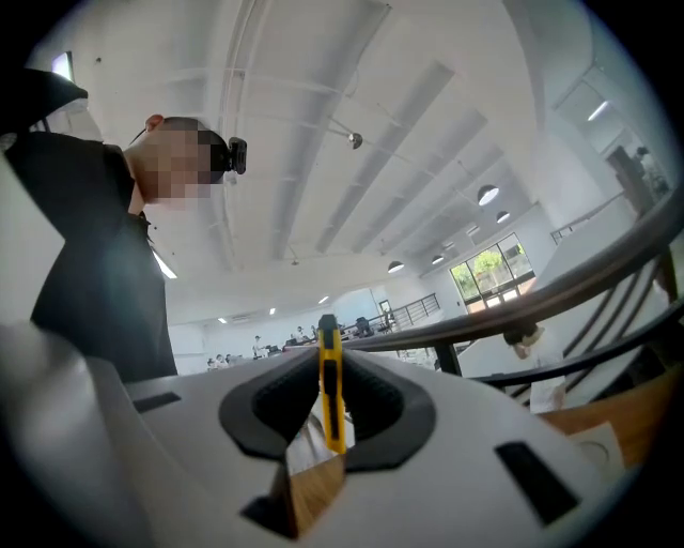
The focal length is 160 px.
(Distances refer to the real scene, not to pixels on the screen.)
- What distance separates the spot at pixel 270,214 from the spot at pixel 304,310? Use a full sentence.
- From the spot at pixel 270,214 to the spot at pixel 304,310 it is 4.01 meters.
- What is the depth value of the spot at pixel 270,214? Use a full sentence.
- The distance between the camera and the spot at pixel 270,214 comes out to 3.25 meters.
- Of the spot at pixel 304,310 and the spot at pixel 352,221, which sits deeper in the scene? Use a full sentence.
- Between the spot at pixel 352,221 and the spot at pixel 304,310, the one that lies farther from the camera is the spot at pixel 304,310.
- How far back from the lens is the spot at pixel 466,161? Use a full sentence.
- The estimated depth of the spot at pixel 466,161 from the camera is 2.89 meters.
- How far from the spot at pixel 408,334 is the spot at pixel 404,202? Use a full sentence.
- The distance of the spot at pixel 404,202 from the spot at pixel 408,334 is about 4.45 meters.
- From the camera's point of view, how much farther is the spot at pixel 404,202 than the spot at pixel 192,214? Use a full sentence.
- The difference in camera distance, the spot at pixel 404,202 minus the spot at pixel 192,214, is 1.93 meters.
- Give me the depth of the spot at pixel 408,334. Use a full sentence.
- The photo places the spot at pixel 408,334 at a depth of 0.63 meters.
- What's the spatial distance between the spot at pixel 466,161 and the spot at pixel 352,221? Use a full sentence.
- The real-world distance between the spot at pixel 466,161 and the spot at pixel 352,221 is approximately 3.47 meters.
